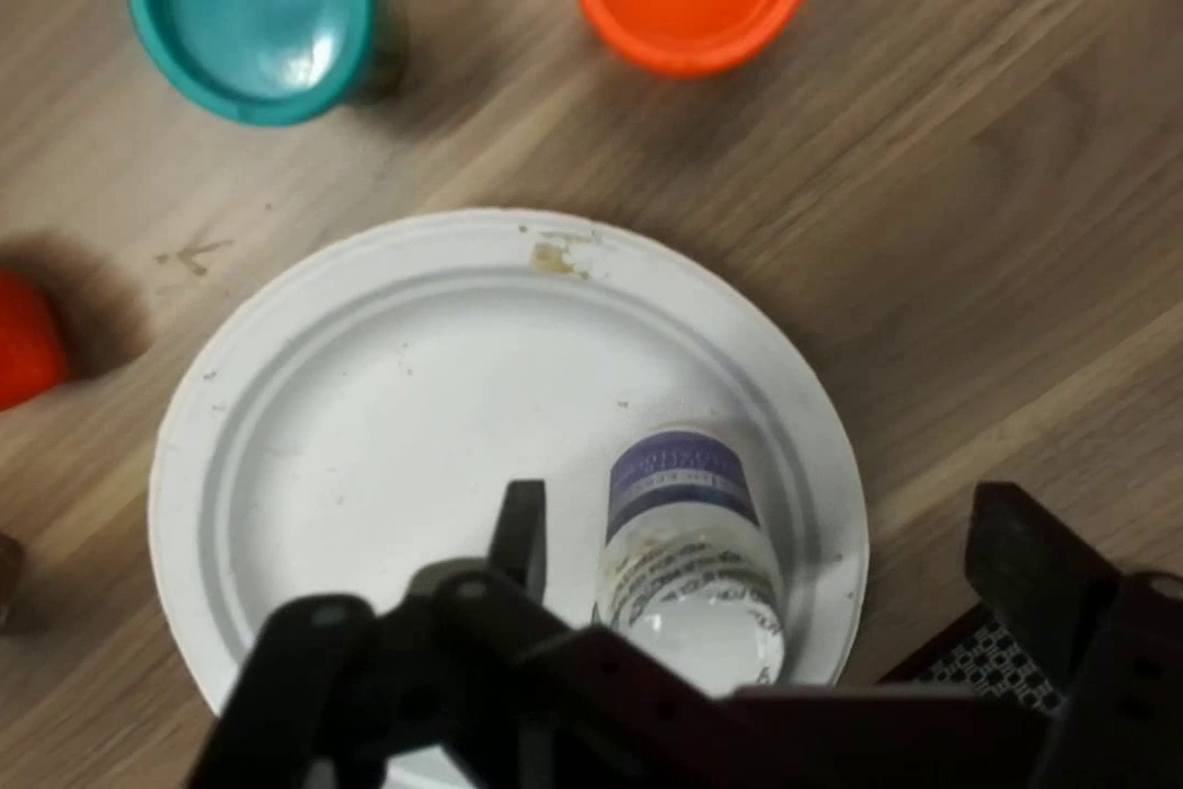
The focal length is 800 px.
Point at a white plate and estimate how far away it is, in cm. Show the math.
Location: (399, 406)
Edge pixels: (152, 468), (846, 438)
Apparent size = sqrt((846 - 152)^2 + (468 - 438)^2) = 695 px
Real size: about 20.1 cm
Distance from the camera = focal length * real size / apparent size = 800 * 20.1 / 695 = 23.1 cm
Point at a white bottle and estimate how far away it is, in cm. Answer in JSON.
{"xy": [688, 563], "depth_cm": 17.7}
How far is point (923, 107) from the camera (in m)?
0.22
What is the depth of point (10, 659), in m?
0.28
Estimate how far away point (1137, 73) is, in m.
0.21
